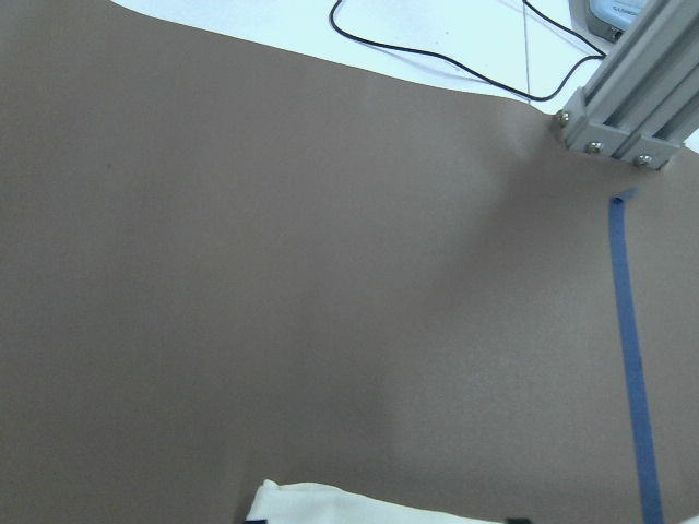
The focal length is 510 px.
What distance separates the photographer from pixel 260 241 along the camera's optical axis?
0.813 feet

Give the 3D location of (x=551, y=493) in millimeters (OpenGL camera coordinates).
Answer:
(85, -97, -214)

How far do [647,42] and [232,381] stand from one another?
0.262 m

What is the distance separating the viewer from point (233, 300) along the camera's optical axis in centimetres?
23.0

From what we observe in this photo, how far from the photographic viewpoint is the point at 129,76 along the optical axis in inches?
11.17

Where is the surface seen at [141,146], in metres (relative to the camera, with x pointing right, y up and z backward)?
(-0.108, 0.061, -0.262)

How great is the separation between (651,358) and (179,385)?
0.744ft

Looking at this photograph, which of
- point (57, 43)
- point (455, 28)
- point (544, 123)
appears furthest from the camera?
point (455, 28)

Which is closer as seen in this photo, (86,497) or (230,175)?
(86,497)

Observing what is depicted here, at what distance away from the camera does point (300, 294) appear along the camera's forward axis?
23.8cm

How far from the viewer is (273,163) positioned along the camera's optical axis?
0.895 ft

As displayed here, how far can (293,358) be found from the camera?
222 millimetres

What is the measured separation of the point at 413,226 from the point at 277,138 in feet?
0.295

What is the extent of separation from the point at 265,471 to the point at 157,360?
63 millimetres

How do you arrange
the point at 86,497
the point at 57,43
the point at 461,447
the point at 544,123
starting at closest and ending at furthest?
the point at 86,497
the point at 461,447
the point at 57,43
the point at 544,123

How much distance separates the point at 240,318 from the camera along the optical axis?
0.227 metres

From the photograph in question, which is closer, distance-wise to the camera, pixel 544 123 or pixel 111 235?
pixel 111 235

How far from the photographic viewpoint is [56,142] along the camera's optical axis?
10.01 inches

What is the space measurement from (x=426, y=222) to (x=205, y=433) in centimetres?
15.1

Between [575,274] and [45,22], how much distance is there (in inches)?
13.06

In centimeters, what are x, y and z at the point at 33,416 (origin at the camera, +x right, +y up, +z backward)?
(-12.0, -5.8, -19.2)

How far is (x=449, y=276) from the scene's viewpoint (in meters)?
0.257

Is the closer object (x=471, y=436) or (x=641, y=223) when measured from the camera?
(x=471, y=436)
